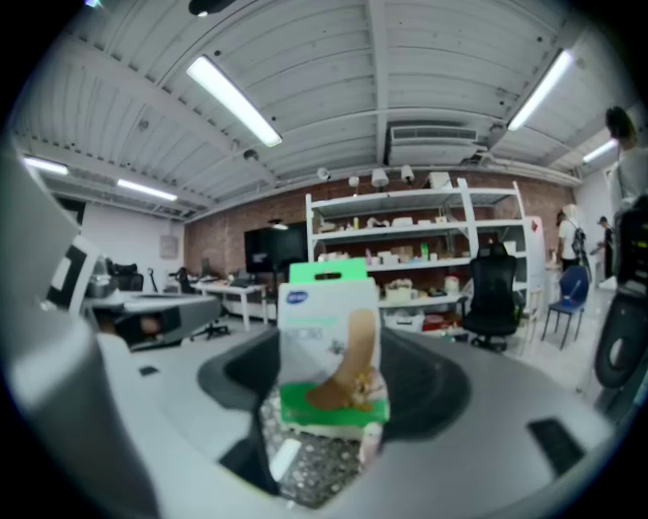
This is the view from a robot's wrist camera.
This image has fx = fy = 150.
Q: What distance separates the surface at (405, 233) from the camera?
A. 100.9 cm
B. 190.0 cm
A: B
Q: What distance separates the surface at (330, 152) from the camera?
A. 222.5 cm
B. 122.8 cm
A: A
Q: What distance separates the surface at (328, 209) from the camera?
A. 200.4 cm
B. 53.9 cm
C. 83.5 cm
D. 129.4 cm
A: A
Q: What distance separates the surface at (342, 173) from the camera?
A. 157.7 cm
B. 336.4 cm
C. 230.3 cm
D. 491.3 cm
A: C
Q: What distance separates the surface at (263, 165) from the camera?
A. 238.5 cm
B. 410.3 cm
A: A
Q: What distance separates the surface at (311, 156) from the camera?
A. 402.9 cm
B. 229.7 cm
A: B
